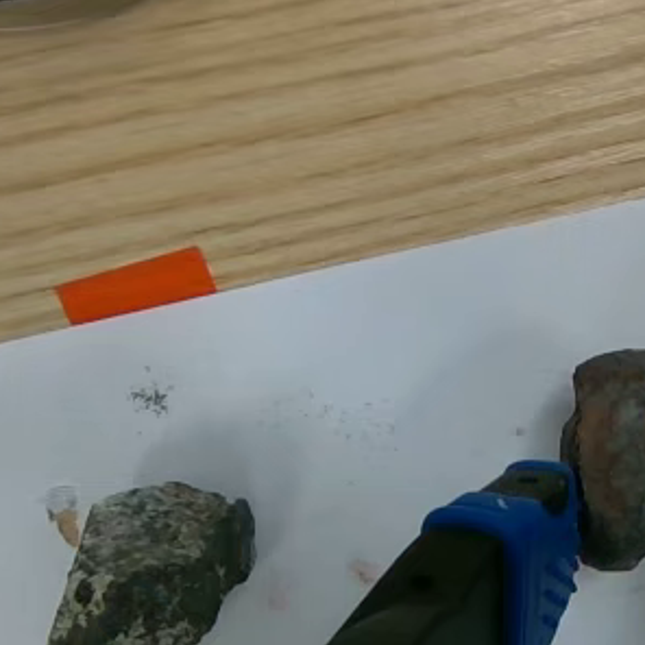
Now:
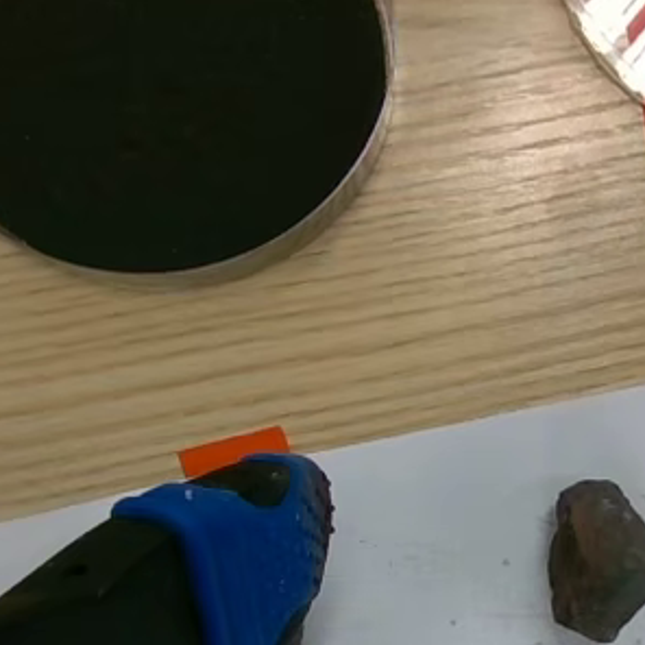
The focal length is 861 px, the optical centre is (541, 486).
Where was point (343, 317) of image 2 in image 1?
[276, 76]
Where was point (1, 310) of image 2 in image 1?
out of view
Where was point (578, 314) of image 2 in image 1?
[626, 72]
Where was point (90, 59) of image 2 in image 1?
out of view
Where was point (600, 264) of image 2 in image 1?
out of view
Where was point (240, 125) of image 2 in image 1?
out of view
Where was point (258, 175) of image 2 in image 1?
out of view
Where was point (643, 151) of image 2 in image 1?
out of view
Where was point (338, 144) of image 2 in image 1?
out of view
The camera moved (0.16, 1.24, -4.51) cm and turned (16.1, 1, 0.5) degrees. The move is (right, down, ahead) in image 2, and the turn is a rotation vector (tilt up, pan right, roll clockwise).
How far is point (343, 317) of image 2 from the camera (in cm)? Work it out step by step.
In image 1: (276, 76)
Lens distortion: small
Without the rotation = (276, 76) rotated by (-16.1, -1, -0.5) degrees = (280, 345)
Shift in x = 280 - 343 = -63 px
Pixels from centre = 280 - 541 = -261 px
Depth = (focal length * move right - pixels from centre * move ahead) / shift = (861 * 0.16 - (-261) * (-4.51)) / (-63) = (137.76 - 1177.11) / (-63) = -1039.35 / (-63) = 16.5 cm
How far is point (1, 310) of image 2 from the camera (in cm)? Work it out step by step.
In image 1: out of view, so can't triangulate
Depth ≈ 15.4 cm
